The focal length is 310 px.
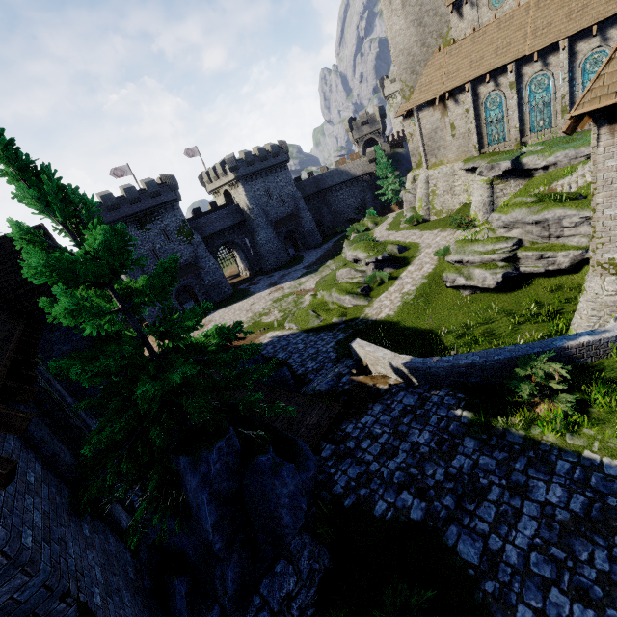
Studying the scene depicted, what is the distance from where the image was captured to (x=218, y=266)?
1737 inches

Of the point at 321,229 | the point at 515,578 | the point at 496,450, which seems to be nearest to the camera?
the point at 515,578

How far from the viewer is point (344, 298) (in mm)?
20953

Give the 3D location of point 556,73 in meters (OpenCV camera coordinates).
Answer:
(17.15, -16.22, 21.31)

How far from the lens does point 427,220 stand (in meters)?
31.6

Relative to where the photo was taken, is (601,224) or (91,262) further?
(601,224)

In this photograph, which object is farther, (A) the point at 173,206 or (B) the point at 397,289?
(A) the point at 173,206

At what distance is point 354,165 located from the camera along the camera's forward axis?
52969mm

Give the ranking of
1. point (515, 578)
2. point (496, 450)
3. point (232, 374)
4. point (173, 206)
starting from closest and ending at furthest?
point (515, 578), point (496, 450), point (232, 374), point (173, 206)

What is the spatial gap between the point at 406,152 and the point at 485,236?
4480 cm

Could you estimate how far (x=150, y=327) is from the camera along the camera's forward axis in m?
6.86

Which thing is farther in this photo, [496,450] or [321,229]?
[321,229]

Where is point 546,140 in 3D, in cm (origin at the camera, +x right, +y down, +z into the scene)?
(1677, -1187, 2177)

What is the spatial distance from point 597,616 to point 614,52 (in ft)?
41.5

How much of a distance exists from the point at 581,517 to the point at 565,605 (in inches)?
57.5

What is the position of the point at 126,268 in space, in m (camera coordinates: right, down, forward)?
(-3.89, -0.86, 6.60)

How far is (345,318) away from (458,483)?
1357 cm

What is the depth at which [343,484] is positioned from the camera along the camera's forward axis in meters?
7.79

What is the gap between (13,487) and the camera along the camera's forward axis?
4.48 m

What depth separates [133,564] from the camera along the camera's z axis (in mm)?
6766

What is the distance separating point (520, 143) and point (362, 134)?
35322 millimetres

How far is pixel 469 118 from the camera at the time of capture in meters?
26.0

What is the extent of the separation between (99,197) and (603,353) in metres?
42.3
